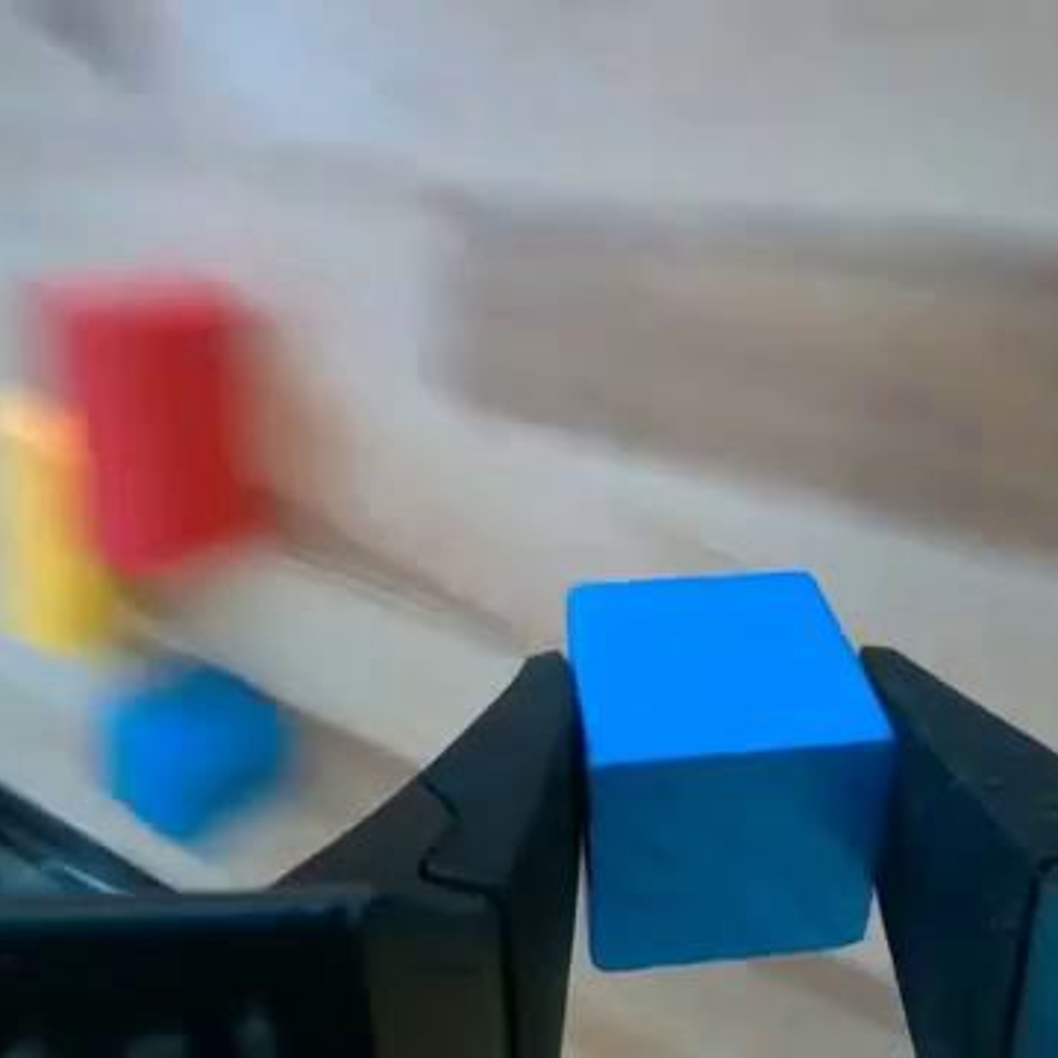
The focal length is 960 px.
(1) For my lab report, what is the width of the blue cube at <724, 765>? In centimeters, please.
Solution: 2.7
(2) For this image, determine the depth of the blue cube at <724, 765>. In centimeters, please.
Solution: 8.5
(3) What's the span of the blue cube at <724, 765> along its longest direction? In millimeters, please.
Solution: 40
